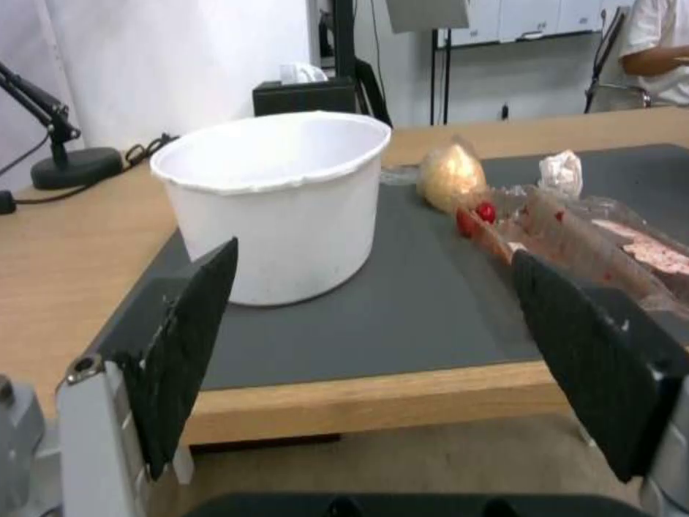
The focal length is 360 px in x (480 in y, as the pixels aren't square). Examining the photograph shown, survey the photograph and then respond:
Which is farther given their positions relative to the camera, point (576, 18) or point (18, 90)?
point (576, 18)

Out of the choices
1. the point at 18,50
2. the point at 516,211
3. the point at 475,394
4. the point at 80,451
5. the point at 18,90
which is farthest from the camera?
the point at 18,50

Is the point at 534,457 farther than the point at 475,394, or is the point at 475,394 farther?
the point at 534,457

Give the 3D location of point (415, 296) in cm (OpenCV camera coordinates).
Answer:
(6.2, 2.5, 31.7)

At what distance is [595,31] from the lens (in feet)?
8.842

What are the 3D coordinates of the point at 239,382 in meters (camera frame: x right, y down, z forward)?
(-0.074, 0.065, 0.250)

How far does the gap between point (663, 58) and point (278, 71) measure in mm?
1828

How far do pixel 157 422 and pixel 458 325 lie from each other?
9.64 inches

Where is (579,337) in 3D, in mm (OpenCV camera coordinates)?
(60, 15, 90)

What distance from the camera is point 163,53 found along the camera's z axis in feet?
2.564

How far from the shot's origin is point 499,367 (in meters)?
0.250

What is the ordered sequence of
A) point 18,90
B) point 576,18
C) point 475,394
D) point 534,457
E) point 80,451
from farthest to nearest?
point 576,18
point 534,457
point 18,90
point 475,394
point 80,451

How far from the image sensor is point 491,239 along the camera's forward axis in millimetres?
347

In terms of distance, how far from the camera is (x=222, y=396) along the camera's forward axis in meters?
0.243

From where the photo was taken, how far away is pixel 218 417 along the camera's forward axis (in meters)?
0.235

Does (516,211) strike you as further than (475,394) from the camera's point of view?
Yes

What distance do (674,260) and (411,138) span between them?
0.544 meters

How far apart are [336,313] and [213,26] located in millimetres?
679

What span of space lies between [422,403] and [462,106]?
3.103m

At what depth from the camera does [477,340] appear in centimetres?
27.1

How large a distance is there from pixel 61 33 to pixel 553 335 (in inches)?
40.06

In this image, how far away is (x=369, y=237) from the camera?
1.154 ft

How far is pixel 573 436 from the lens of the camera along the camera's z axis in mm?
1176
